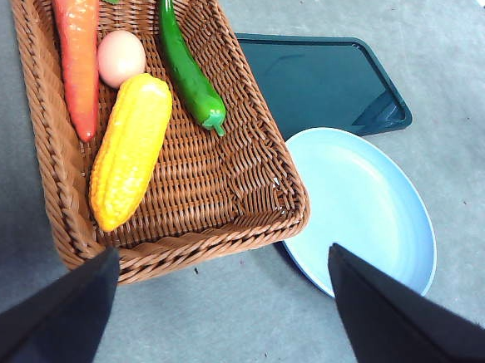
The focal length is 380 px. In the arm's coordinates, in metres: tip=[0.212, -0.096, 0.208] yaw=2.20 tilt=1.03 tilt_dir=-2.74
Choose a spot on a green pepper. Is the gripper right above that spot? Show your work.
Green pepper: at (203, 101)
Spot straight below the gripper: (133, 357)
Offset right in the picture ≈ 0.027 m
Offset up in the picture ≈ 0.208 m
Picture right, in the arm's axes = (cos(yaw), sin(yaw)) = (cos(2.20), sin(2.20)) = (-0.589, 0.808)
Picture up, in the arm's axes = (-sin(yaw), cos(yaw)) = (-0.808, -0.589)
Move = offset right × picture right + offset up × picture up = 0.027 × (-0.589, 0.808) + 0.208 × (-0.808, -0.589) = (-0.184, -0.101) m
Target = tip + move = (0.212, -0.096) + (-0.184, -0.101) = (0.028, -0.197) m
Length of the move = √((-0.184)² + (-0.101)²) = 0.210 m
Lined up (within 0.02 m)? 0.210 ≥ 0.02, so no
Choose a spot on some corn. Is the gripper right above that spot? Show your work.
Corn: at (127, 156)
Spot straight below the gripper: (133, 357)
Offset right in the picture ≈ -0.032 m
Offset up in the picture ≈ 0.122 m
Picture right, in the arm's axes = (cos(yaw), sin(yaw)) = (cos(2.20), sin(2.20)) = (-0.589, 0.808)
Picture up, in the arm's axes = (-sin(yaw), cos(yaw)) = (-0.808, -0.589)
Move = offset right × picture right + offset up × picture up = -0.032 × (-0.589, 0.808) + 0.122 × (-0.808, -0.589) = (-0.080, -0.098) m
Target = tip + move = (0.212, -0.096) + (-0.080, -0.098) = (0.132, -0.194) m
Length of the move = √((-0.080)² + (-0.098)²) = 0.127 m
Lined up (within 0.02 m)? 0.127 ≥ 0.02, so no
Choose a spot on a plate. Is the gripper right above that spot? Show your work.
Plate: at (367, 206)
Spot straight below the gripper: (133, 357)
Offset right in the picture ≈ 0.240 m
Offset up in the picture ≈ 0.167 m
Picture right, in the arm's axes = (cos(yaw), sin(yaw)) = (cos(2.20), sin(2.20)) = (-0.589, 0.808)
Picture up, in the arm's axes = (-sin(yaw), cos(yaw)) = (-0.808, -0.589)
Move = offset right × picture right + offset up × picture up = 0.240 × (-0.589, 0.808) + 0.167 × (-0.808, -0.589) = (-0.276, 0.096) m
Target = tip + move = (0.212, -0.096) + (-0.276, 0.096) = (-0.064, 0.000) m
Length of the move = √((-0.276)² + 0.096²) = 0.292 m
Lined up (within 0.02 m)? 0.292 ≥ 0.02, so no
